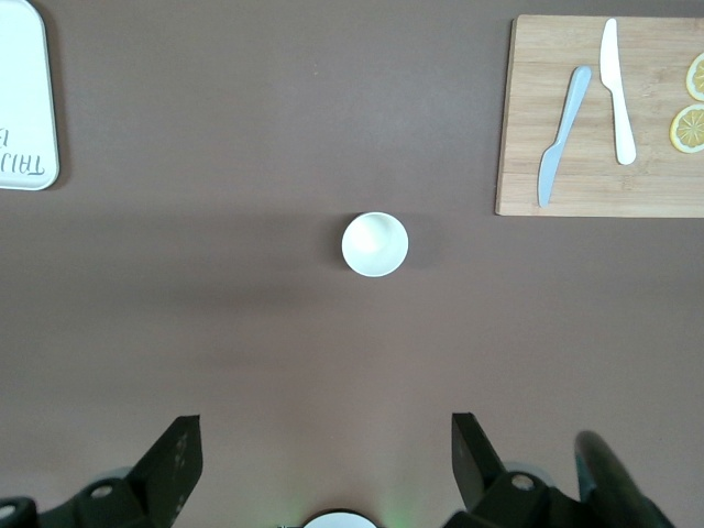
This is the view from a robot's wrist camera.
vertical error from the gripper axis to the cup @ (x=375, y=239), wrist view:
48 mm up
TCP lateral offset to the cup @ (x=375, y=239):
42 mm right
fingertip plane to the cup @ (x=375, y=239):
405 mm
